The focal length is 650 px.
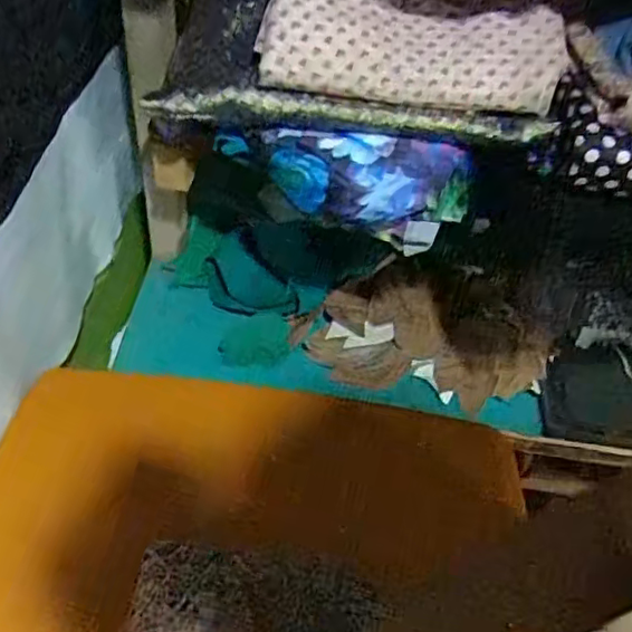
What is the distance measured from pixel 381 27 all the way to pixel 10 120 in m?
0.314

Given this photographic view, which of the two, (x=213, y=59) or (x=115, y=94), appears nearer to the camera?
(x=213, y=59)

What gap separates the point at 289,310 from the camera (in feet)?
2.689

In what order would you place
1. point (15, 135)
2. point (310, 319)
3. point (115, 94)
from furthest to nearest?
point (310, 319)
point (115, 94)
point (15, 135)

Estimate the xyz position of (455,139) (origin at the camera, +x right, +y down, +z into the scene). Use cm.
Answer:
(11.8, -15.0, 57.5)

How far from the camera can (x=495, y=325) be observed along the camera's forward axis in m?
0.827

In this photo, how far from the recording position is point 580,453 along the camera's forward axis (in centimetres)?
76.5

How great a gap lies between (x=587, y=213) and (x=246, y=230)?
0.425 meters

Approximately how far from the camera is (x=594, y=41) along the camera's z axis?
563 mm

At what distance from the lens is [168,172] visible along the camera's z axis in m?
0.709

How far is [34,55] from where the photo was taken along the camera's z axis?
0.569m

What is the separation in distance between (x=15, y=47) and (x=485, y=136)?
398 millimetres

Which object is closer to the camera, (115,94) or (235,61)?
(235,61)

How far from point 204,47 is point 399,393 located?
424mm

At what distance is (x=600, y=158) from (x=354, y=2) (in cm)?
23.7

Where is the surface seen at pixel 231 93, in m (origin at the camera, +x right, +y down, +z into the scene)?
(-0.074, -0.193, 0.576)

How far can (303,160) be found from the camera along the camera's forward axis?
57.7 cm

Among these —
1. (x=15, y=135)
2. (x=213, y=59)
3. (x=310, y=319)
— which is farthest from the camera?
(x=310, y=319)

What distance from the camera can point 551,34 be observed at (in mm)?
565

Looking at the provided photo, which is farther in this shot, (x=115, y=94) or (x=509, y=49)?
(x=115, y=94)

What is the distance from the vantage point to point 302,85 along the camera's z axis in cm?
55.8

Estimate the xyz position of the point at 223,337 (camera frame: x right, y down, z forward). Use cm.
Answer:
(-11.5, 2.7, 80.6)

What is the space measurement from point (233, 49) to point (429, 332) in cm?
41.5
